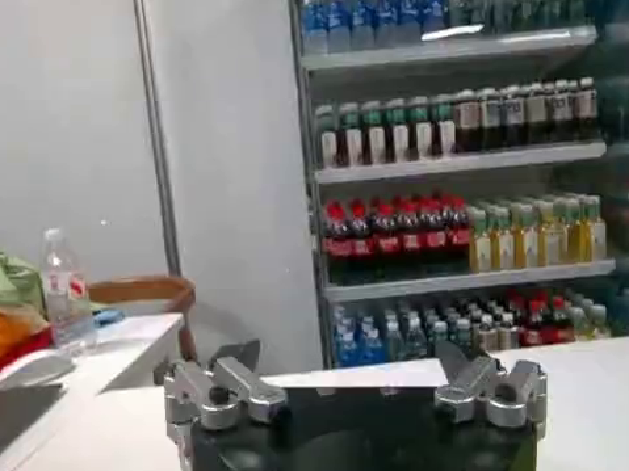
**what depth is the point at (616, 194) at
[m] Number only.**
1.29

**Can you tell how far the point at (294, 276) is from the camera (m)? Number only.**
1.89

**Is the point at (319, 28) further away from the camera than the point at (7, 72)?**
Nope

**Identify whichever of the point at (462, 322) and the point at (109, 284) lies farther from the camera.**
point at (109, 284)

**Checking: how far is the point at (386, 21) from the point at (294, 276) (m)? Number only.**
1.05

